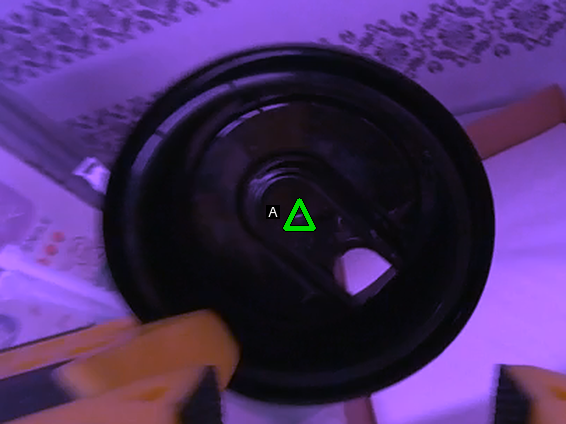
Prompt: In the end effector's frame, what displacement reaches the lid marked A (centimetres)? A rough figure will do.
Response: left by 2 cm, then up by 0 cm, then forward by 6 cm

